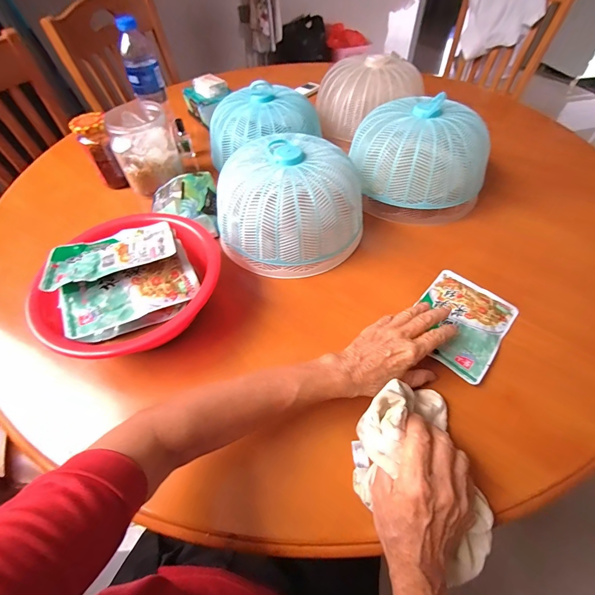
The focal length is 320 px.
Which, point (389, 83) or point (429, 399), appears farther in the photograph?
point (389, 83)

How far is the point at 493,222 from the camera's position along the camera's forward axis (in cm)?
56.8

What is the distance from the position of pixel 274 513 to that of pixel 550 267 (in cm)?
52.6

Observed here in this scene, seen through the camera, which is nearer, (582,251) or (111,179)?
(582,251)

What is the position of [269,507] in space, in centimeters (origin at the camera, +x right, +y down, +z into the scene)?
(-2.9, 21.7, 33.2)

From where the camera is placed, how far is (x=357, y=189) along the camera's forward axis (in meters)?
0.483

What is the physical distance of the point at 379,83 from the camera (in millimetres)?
645

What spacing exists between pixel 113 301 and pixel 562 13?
1.848 meters

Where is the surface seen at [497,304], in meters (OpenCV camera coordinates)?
(0.277, 0.009, 0.445)

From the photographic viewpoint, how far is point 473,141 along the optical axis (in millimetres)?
491

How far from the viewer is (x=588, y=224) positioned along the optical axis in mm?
567

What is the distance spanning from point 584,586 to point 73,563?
58.01 inches

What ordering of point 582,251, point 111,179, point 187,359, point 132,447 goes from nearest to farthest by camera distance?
1. point 132,447
2. point 187,359
3. point 582,251
4. point 111,179

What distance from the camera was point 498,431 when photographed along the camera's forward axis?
34.6 centimetres

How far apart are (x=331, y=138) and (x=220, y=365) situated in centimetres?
56.3

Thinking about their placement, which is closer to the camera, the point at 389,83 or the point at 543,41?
the point at 389,83

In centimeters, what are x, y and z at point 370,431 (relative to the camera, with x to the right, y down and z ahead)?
(7.0, 13.0, 31.1)

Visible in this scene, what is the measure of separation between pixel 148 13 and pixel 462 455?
1609mm

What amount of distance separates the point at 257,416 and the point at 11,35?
1194mm

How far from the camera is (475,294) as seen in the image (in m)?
0.452

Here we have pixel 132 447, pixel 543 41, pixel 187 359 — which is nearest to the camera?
pixel 132 447

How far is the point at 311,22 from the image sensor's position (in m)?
2.190

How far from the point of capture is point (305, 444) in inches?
14.01
